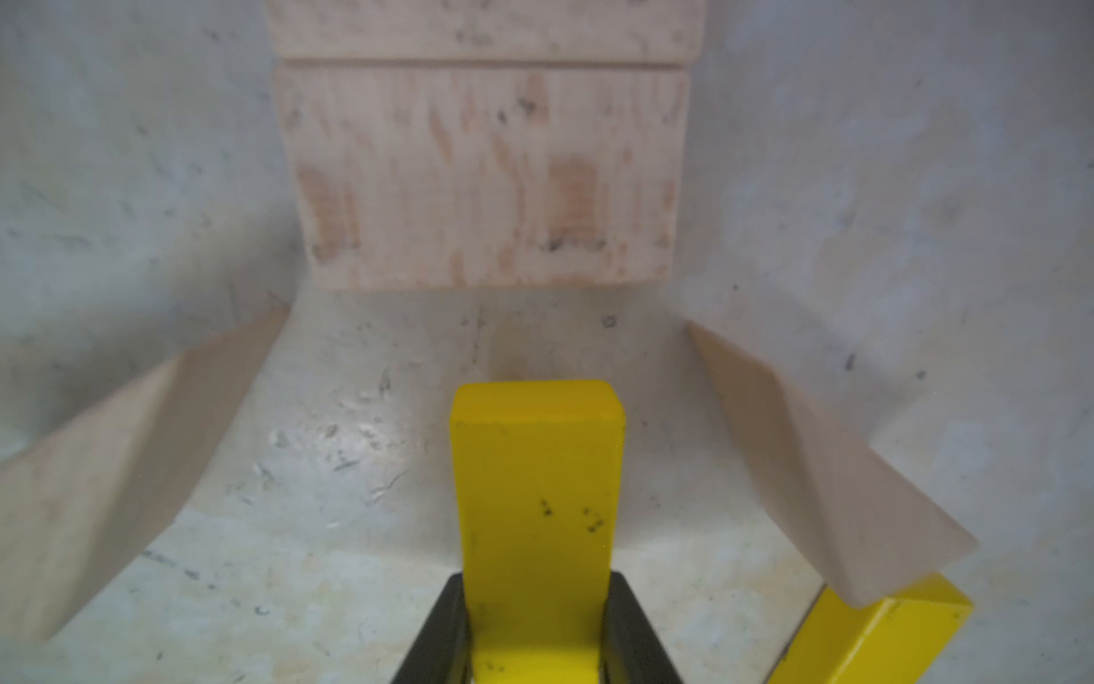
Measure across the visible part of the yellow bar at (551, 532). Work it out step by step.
True size ≈ 2.8 cm
Endpoints: (461, 532), (613, 532)
Size in the image = 613 - 461 = 152 px
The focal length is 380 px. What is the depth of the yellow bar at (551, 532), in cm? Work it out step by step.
Distance = focal length · true size / size in the image = 380 · 2.8 / 152 = 7.0 cm
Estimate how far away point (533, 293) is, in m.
0.08
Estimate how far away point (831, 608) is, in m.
0.11
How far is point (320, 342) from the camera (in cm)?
7.8
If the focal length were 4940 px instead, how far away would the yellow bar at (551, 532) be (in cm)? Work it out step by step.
Distance = focal length · true size / size in the image = 4940 · 2.8 / 152 = 91.0 cm
